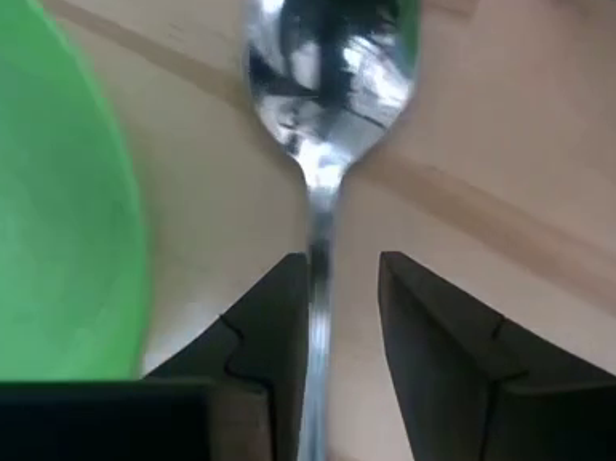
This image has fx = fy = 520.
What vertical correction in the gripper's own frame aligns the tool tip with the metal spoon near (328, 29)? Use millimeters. 49mm up.
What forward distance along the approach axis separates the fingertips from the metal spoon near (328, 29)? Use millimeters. ~21mm.
